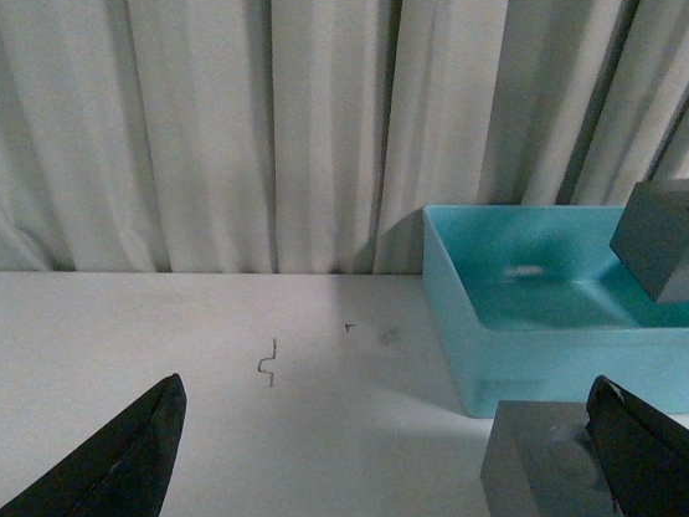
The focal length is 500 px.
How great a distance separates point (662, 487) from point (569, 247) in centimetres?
56.8

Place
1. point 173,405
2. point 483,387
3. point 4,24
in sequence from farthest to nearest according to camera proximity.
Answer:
point 4,24, point 483,387, point 173,405

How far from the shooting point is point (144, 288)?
0.59 m

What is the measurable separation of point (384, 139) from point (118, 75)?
0.917 ft

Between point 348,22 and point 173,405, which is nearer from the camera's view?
point 173,405

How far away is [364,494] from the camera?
36.3 cm

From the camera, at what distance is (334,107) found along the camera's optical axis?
514mm

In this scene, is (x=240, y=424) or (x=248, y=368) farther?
(x=248, y=368)

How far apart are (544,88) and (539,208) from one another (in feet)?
0.42

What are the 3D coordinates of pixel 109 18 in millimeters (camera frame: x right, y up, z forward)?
(-223, 228, 469)

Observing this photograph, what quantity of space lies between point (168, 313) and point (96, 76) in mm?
255

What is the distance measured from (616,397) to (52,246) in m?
0.67

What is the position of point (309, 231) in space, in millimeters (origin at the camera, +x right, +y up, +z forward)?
(-42, 31, 592)

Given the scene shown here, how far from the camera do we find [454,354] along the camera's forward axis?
45.7 centimetres

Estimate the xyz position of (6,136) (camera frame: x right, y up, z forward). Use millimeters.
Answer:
(-369, 134, 532)

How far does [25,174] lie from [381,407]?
474 millimetres

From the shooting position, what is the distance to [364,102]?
51.1 centimetres

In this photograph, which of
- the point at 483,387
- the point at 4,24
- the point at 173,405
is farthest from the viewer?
the point at 4,24

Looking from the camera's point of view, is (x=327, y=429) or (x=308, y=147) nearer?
(x=327, y=429)

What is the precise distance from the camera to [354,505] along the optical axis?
35.5cm

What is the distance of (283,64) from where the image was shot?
48.0cm

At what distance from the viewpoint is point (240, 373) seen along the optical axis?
1.549ft

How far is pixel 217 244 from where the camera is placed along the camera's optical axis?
0.60 meters
